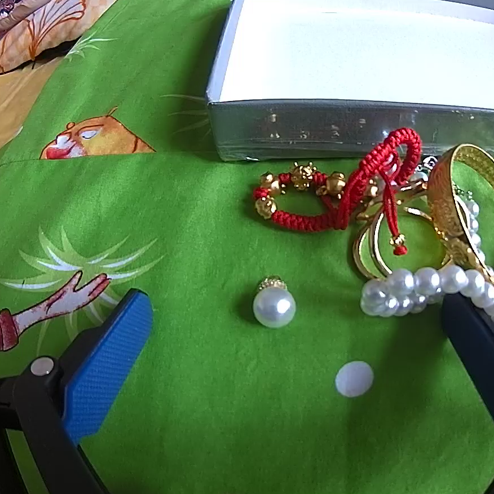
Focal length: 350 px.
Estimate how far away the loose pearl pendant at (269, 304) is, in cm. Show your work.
Actual size ~ 1.4 cm
Endpoints: (253, 314), (291, 293)
Size in pixels = sqrt((291 - 253)**2 + (314 - 293)**2) = 43 px
Depth = focal length * actual size / size in pixels = 350 * 1.4 / 43 = 11.4 cm
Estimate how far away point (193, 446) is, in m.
0.09
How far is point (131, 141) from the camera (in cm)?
16.0
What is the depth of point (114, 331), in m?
0.08
